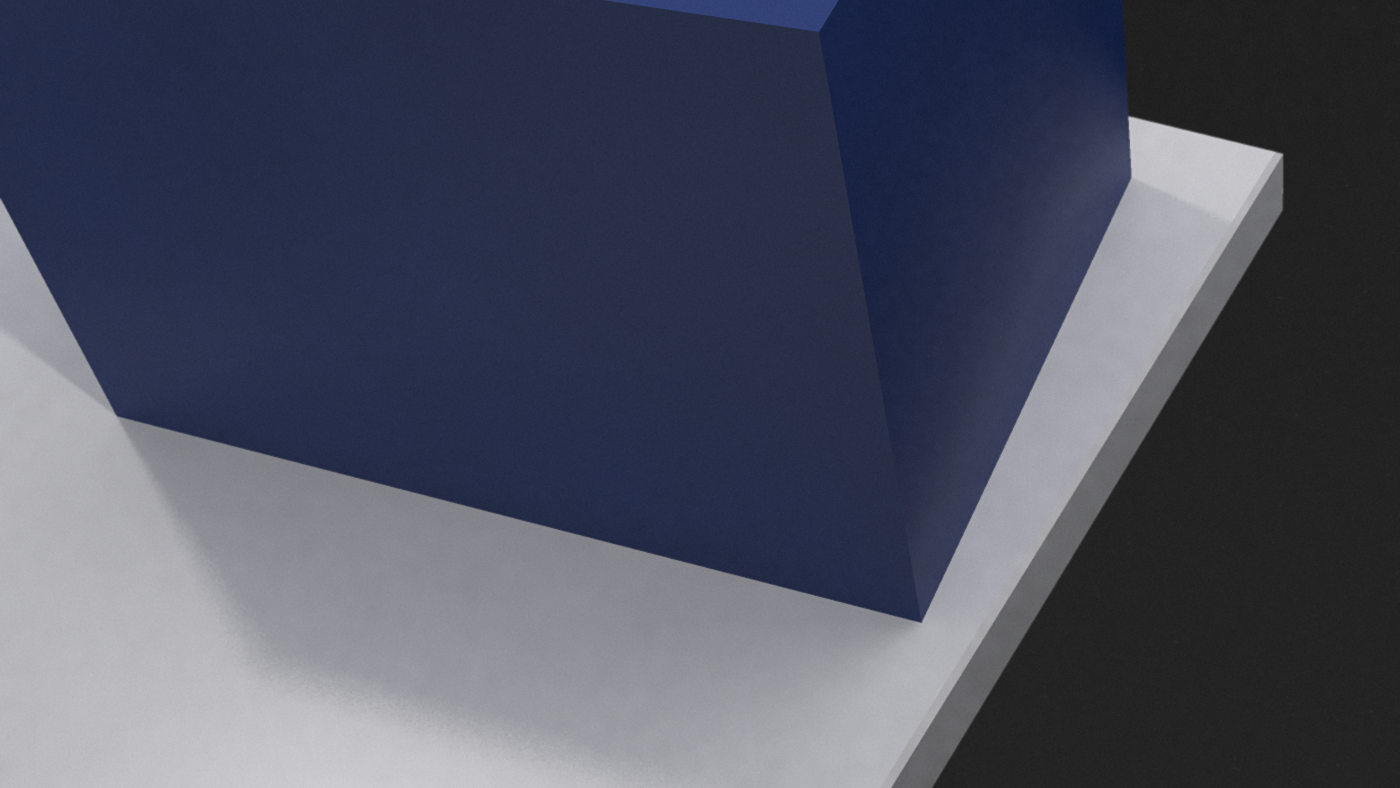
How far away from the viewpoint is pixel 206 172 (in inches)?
25.98

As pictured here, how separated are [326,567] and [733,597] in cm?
13.5

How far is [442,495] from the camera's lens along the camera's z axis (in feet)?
2.417

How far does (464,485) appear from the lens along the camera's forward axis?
726mm

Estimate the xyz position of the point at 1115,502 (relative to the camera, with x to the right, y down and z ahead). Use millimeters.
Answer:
(334, 87, 1834)

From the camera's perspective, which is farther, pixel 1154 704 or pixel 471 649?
pixel 1154 704

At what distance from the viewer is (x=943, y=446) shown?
657 mm

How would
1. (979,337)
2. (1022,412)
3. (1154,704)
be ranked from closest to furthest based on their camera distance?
1. (979,337)
2. (1022,412)
3. (1154,704)

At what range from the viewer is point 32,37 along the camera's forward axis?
0.648 m

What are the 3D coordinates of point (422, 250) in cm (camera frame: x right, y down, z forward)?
(-7.8, -4.0, 64.2)

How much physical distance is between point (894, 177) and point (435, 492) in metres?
0.227

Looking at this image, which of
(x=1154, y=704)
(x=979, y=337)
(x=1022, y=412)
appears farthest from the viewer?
(x=1154, y=704)

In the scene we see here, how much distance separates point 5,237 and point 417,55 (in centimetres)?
35.1

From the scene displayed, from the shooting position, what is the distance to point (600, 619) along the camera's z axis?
694mm

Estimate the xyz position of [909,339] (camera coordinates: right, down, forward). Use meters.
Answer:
(0.056, -0.015, 0.611)

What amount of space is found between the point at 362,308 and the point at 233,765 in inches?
5.57

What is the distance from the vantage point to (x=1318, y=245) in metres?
1.989

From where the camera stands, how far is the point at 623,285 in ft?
2.014

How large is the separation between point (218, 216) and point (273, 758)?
0.162 m

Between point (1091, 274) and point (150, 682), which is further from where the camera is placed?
point (1091, 274)

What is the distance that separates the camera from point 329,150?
62.6 cm

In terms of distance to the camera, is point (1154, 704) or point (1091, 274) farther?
point (1154, 704)

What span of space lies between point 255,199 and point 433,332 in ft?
0.210
